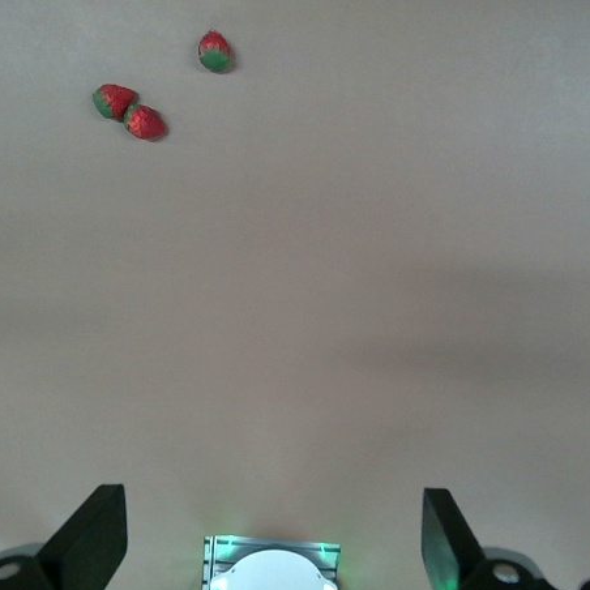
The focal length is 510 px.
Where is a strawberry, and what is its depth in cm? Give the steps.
Pixel: (114, 98)
Edges: (94, 92), (127, 108)
Size in pixels = √((127 − 94)² + (108 − 92)²) = 37 px
Actual size ≈ 3.4 cm
Distance = focal length × actual size / size in pixels = 510 × 3.4 / 37 = 46.9 cm
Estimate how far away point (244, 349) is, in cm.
61.7
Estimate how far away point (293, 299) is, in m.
0.60
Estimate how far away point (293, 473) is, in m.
0.69
